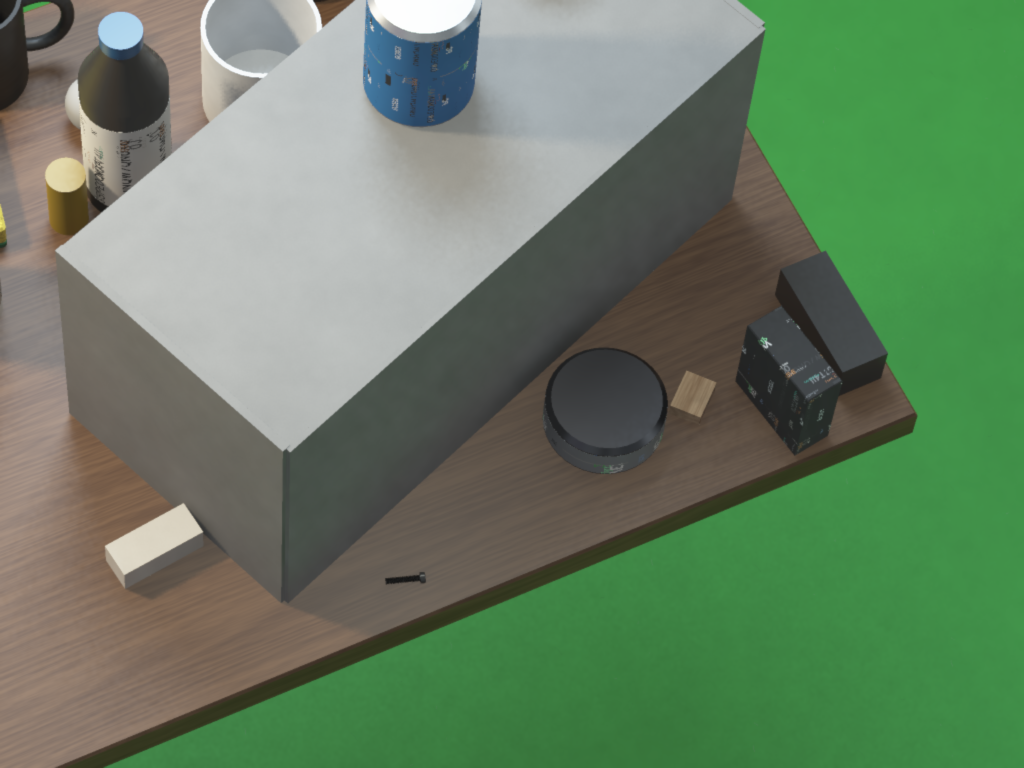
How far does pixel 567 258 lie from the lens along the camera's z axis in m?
2.715

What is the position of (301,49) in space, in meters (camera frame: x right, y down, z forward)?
(-0.140, -0.222, 2.690)

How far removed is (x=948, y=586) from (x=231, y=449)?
128.8cm

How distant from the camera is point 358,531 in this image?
2.756 m

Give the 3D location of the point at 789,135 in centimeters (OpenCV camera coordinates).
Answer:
(27.2, -24.4, 397.5)

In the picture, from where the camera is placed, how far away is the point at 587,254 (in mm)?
2742

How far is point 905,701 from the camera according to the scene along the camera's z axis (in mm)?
3692

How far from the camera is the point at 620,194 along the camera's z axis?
2712 millimetres

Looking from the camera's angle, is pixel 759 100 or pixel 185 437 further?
pixel 759 100

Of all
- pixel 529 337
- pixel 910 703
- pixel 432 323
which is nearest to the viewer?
pixel 432 323

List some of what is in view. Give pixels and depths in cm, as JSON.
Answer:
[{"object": "box", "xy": [788, 380], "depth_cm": 275.7}, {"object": "can", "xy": [605, 410], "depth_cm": 278.5}]

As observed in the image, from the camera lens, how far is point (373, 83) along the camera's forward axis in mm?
2643

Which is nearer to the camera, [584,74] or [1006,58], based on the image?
[584,74]

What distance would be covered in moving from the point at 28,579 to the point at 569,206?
45.0 centimetres

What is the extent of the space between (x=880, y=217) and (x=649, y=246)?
1.132 m

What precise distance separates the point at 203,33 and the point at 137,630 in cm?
43.0

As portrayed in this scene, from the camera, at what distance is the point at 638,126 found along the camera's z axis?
2676mm

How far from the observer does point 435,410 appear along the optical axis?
2.712 meters
